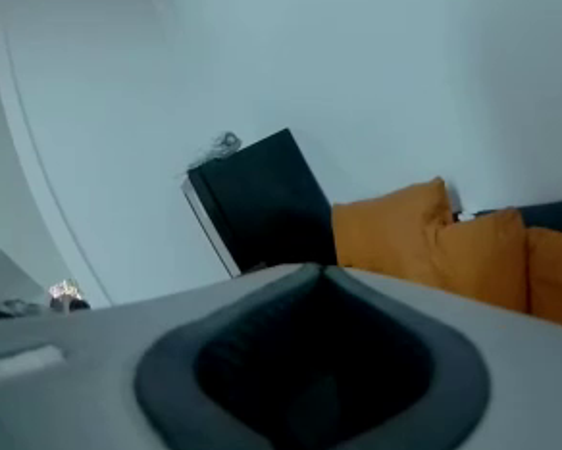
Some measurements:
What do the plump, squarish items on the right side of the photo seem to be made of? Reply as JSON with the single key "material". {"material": "fabric"}
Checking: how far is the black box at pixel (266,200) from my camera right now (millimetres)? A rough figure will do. 1024 mm
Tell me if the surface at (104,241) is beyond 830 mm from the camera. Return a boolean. True
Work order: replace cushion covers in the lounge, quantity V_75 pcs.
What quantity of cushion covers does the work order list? V_75 pcs
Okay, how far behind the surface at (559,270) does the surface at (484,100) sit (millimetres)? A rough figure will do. 88 mm
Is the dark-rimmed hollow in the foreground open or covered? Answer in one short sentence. It is open, with its dark inside showing.
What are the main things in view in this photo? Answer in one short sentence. There are orange cushions, a dark boxy object, a pale surface with a dark-rimmed opening, and a plain light wall.
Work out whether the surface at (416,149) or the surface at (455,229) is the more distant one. The surface at (416,149)
